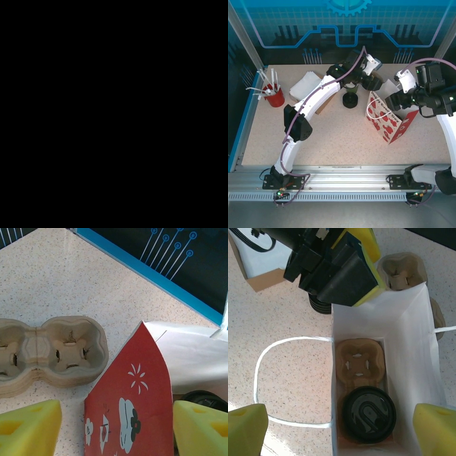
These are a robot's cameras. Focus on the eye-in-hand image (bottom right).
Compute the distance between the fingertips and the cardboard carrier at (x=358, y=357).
356 mm.

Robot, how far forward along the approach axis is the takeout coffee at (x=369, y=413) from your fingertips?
149 mm.

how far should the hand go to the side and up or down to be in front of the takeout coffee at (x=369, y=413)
Right 49 mm, down 158 mm.

